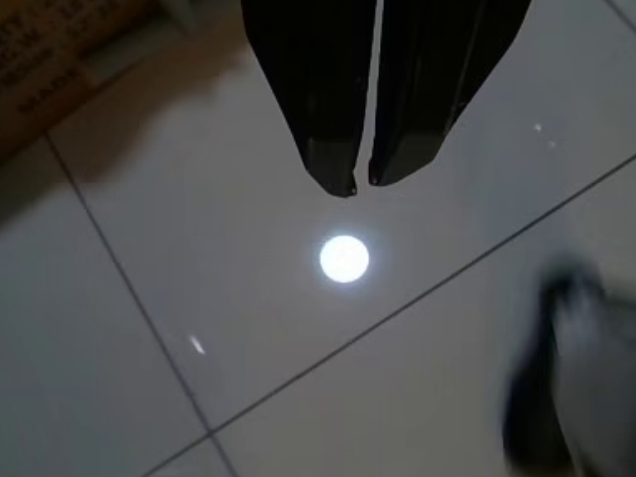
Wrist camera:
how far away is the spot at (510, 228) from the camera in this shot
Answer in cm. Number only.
65.9
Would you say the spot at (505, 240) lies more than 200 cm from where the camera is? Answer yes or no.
No.
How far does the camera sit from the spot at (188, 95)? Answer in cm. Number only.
76.9
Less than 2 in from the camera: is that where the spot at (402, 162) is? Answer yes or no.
No.
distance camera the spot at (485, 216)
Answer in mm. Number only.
666
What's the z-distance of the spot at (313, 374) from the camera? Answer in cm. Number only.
65.7
